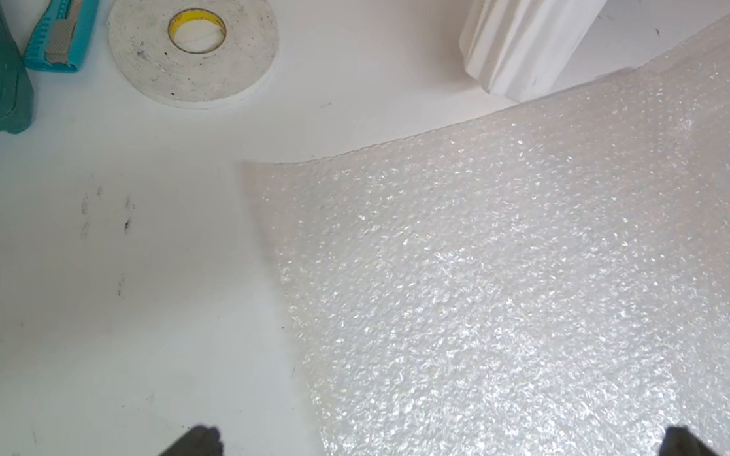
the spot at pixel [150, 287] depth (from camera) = 32 centimeters
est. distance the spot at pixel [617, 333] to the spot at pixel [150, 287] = 35 centimeters
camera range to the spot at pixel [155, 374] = 31 centimeters
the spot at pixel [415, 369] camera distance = 31 centimeters
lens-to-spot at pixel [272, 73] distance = 37 centimeters
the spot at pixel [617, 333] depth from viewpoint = 33 centimeters
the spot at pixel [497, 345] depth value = 32 centimeters
